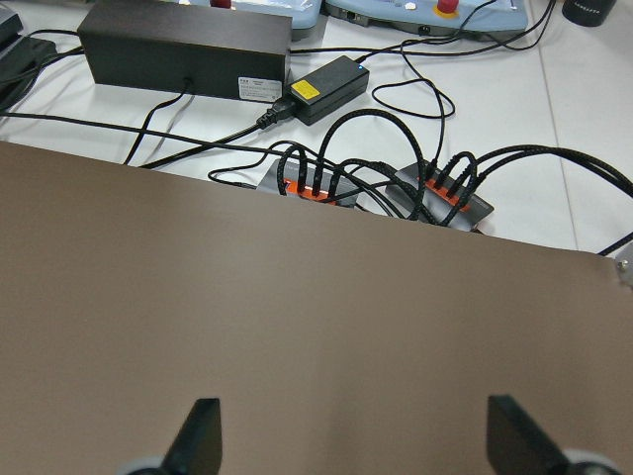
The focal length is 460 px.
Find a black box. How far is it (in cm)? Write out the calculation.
Location: (141, 44)
Opposite edges: (80, 36), (288, 59)
Apparent span = √((288 - 80)² + (59 - 36)²) = 209 px
True span ≈ 21.6 cm
Depth = focal length × true span / apparent span = 460 × 21.6 / 209 = 47.5 cm
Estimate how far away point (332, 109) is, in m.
0.543
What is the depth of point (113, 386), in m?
0.272
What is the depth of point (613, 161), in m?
0.541
